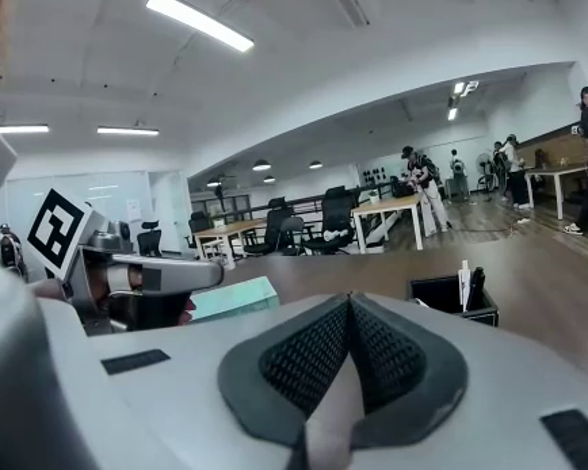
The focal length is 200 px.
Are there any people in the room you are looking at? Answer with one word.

Yes

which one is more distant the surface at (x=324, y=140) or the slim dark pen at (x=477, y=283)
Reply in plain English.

Depth comparison of the surface at (x=324, y=140) and the slim dark pen at (x=477, y=283): the farther is the surface at (x=324, y=140).

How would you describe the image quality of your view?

The view is wide-angle and distorted, with a slightly soft background.

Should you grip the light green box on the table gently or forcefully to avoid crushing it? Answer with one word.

Gently

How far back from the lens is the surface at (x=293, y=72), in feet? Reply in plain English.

In this image, the depth of the surface at (x=293, y=72) is roughly 9.0 feet.

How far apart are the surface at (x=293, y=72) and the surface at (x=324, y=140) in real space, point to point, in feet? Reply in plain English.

Between the surface at (x=293, y=72) and the surface at (x=324, y=140), the distance is 6.8 feet.

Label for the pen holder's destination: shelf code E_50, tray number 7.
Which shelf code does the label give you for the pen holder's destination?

Shelf code E_50

